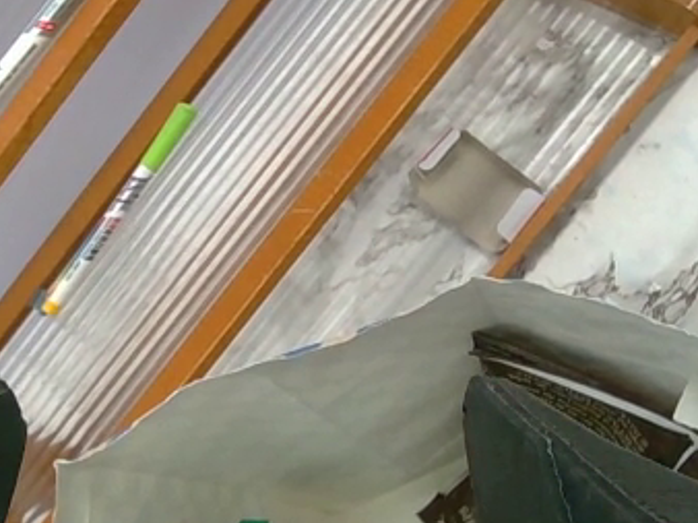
Guess how far point [319, 331] is from the lens. Measure in millimeters. Digits only.
Answer:
557
Depth of point [157, 63] from the viewer? Measure in millimeters. Digits only.
Answer:
470
Find the distance between point [542, 435] and the camera. Measure in millimeters. Digits only.
Answer:
112
How far is point [331, 232] from where the picture was taken? Measure in millimeters. Digits only.
Answer:
579
Check whether the distance from the camera to point [137, 100] is below 1000 mm. True or false?
Answer:
true
For this image, determine the depth of point [620, 213]. Measure in millimeters. Digits only.
Answer:
501
